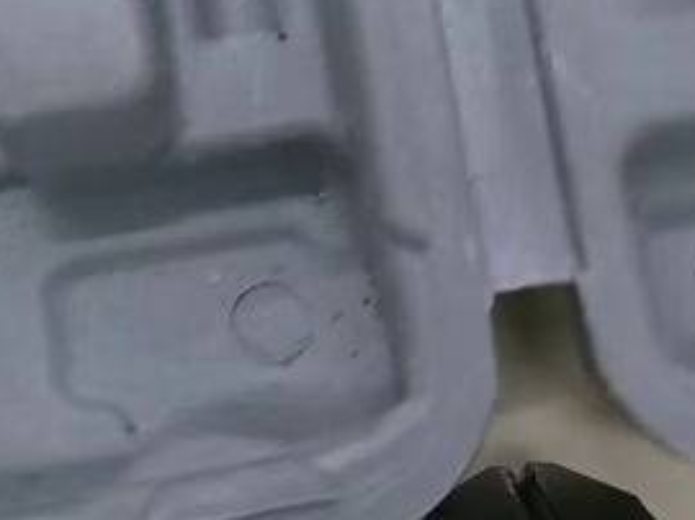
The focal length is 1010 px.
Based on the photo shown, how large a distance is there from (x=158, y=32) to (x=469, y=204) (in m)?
0.032

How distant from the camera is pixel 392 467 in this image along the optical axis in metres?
0.078

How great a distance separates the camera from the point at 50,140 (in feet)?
0.307

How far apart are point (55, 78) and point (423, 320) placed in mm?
39

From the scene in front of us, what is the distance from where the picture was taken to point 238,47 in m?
0.094

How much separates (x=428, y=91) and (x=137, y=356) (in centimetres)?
3.6

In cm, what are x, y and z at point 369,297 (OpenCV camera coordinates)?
(0.2, 0.4, 9.2)

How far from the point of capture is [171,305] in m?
0.096

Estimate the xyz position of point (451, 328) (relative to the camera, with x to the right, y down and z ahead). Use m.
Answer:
(0.008, 0.006, 0.081)

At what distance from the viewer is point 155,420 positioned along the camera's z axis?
0.309 feet

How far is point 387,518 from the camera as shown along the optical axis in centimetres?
7.6

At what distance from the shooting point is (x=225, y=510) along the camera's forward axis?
0.079 metres

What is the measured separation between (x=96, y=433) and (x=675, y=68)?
0.063 m

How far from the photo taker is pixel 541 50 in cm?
9.0

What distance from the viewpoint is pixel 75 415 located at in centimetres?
9.6

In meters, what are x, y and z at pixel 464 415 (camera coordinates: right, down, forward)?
(0.009, 0.012, 0.078)
